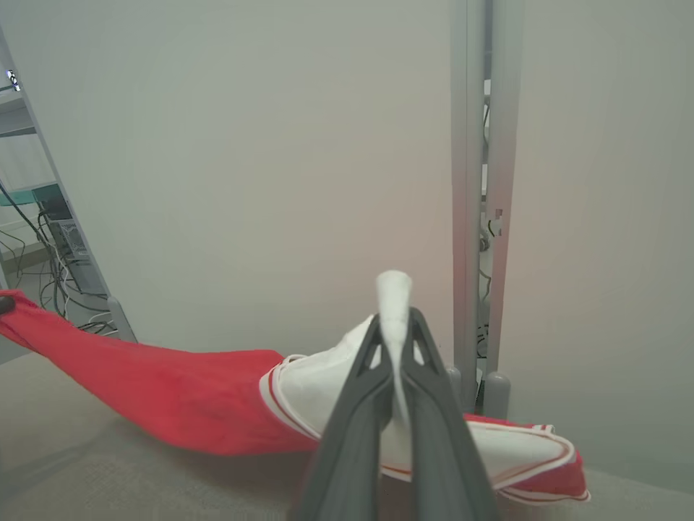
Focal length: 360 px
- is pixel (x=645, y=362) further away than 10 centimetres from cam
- Yes.
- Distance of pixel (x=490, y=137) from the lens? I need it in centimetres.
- Approx. 39.9 centimetres.
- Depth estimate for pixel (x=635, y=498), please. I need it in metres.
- Approx. 0.226 metres.
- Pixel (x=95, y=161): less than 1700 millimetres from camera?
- Yes.
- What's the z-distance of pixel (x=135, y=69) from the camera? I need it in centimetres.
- Approx. 64.9 centimetres.
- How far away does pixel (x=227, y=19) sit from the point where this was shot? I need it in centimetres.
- Approx. 53.2 centimetres.
